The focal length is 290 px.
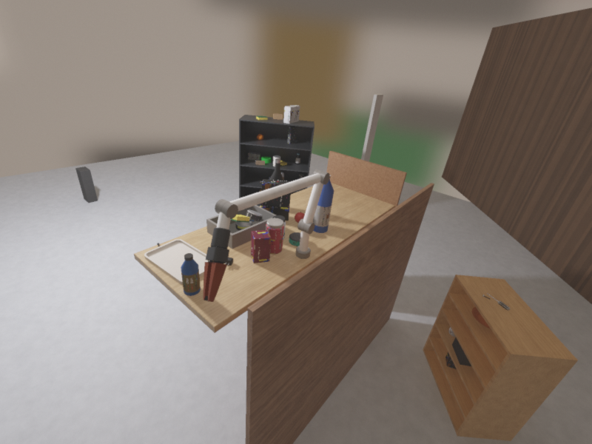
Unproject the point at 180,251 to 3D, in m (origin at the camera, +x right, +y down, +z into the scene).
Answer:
(-0.515, 0.131, 1.315)

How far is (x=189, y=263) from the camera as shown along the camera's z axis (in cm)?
103.2

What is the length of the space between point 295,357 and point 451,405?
4.209ft

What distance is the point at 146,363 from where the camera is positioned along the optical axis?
1.834 m

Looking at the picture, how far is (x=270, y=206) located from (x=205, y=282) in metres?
0.754

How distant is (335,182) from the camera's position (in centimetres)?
224.7

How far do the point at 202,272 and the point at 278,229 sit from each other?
36.6 centimetres

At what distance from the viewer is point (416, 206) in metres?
1.680

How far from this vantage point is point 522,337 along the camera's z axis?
139.1cm

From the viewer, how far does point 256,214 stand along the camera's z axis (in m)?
1.501

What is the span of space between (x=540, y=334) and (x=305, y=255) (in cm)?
120.2

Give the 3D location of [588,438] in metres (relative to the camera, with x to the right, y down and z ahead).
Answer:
(1.670, 1.235, 1.677)

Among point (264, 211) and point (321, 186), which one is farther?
point (264, 211)

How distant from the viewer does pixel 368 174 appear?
2049 mm

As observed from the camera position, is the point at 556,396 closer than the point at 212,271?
No

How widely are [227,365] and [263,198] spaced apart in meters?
1.328

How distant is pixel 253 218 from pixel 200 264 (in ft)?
1.228

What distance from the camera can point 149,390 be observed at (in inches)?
66.63

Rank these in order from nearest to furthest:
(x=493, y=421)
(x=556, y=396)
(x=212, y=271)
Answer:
1. (x=212, y=271)
2. (x=493, y=421)
3. (x=556, y=396)

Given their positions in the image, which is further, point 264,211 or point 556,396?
point 556,396

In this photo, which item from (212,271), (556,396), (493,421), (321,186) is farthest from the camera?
(556,396)

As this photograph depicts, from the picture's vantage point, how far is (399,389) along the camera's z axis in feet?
6.017

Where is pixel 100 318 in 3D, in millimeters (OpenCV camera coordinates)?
(-1400, 691, 2103)
